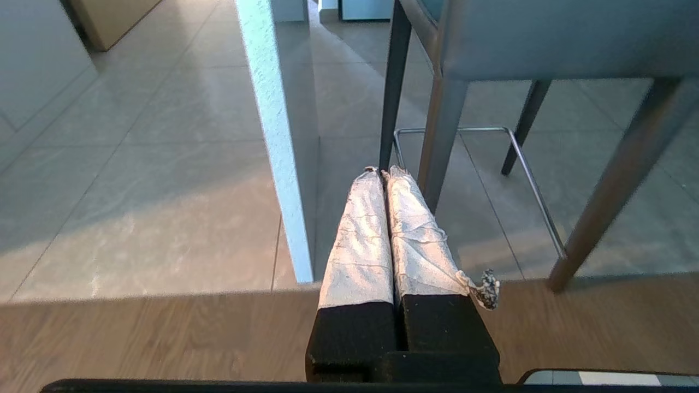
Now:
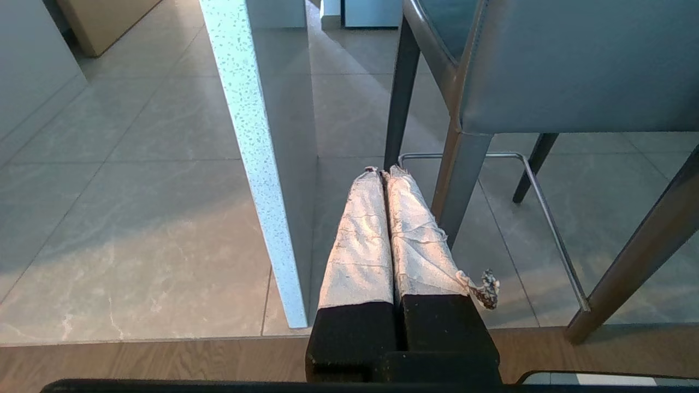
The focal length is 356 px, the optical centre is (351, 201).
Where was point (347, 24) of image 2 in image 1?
[344, 17]
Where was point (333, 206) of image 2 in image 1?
[334, 180]
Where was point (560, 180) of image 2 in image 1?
[546, 155]
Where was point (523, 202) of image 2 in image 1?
[511, 174]
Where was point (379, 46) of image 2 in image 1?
[375, 37]
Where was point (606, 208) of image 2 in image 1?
[588, 178]
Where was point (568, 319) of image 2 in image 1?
[549, 271]
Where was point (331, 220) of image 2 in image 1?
[333, 195]
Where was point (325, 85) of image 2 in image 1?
[325, 74]
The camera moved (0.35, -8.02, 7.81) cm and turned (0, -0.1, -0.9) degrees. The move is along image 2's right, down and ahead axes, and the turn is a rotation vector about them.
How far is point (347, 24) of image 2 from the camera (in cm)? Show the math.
Match in image 1: (344, 17)
Lens distortion: small
With the camera's turn undone = (344, 17) rotated by (0, 0.1, 0.9) degrees = (348, 17)
Parallax in y = 17 - 24 = -7 px, too small to triangulate
Depth by eye: about 193.4 cm
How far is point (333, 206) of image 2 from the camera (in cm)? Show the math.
Match in image 1: (334, 180)
Lens distortion: small
With the camera's turn undone = (334, 180) rotated by (0, 0.1, 0.9) degrees = (335, 180)
Parallax in y = 180 - 206 = -26 px
Pixels from centre = 180 - 201 = -21 px
Depth = (focal length * move down - pixels from centre * move ahead) / parallax = (356 * (-8.02) - (-21) * 7.81) / (-26) = (-2855.12 - (-164.01)) / (-26) = -2691.11 / (-26) = 103.5 cm
